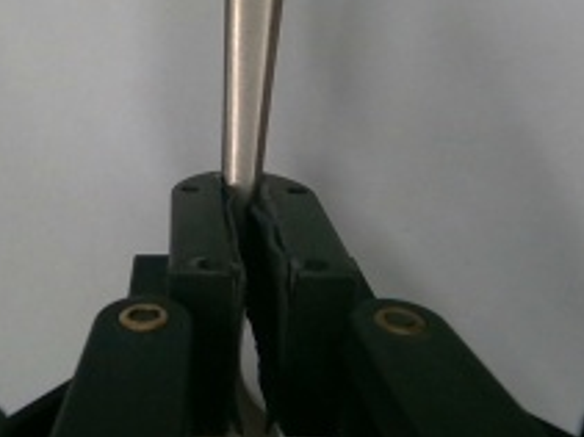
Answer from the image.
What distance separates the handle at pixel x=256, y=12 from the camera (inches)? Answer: 3.4 in
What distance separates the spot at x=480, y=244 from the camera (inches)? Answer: 5.1 in
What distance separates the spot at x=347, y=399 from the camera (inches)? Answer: 3.0 in
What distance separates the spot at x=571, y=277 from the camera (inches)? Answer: 5.2 in
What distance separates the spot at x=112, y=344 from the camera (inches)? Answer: 2.5 in
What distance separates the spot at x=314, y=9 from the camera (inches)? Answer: 5.0 in
